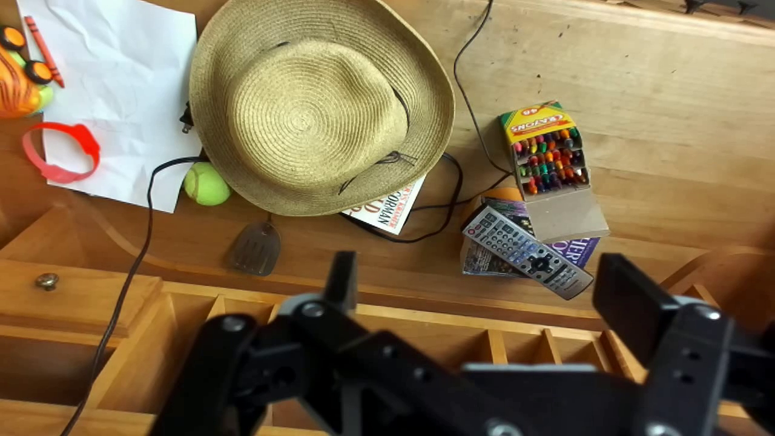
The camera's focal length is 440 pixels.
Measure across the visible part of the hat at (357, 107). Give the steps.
Actual span ≈ 32.5 cm
Endpoints: (191, 107), (453, 107)
Span in pixels = 453 - 191 = 262 px
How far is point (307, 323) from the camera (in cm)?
11.0
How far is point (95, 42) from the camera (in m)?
0.534
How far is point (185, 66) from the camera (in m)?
0.538
